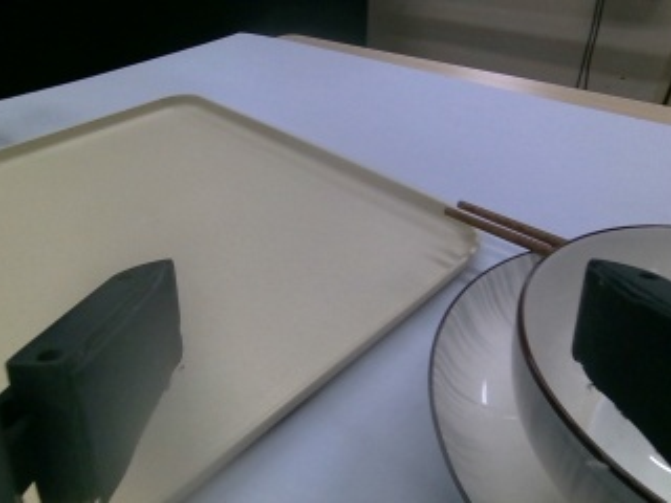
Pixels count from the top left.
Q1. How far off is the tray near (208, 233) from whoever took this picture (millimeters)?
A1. It's 298 millimeters away.

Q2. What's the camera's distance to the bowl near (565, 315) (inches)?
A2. 5.9 inches or so.

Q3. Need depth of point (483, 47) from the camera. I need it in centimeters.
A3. I'd estimate 143.3 centimeters.

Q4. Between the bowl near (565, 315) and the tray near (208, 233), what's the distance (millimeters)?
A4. Roughly 220 millimeters in a straight line.

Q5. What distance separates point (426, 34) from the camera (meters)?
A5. About 1.556 meters.

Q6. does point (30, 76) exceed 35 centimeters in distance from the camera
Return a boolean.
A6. true

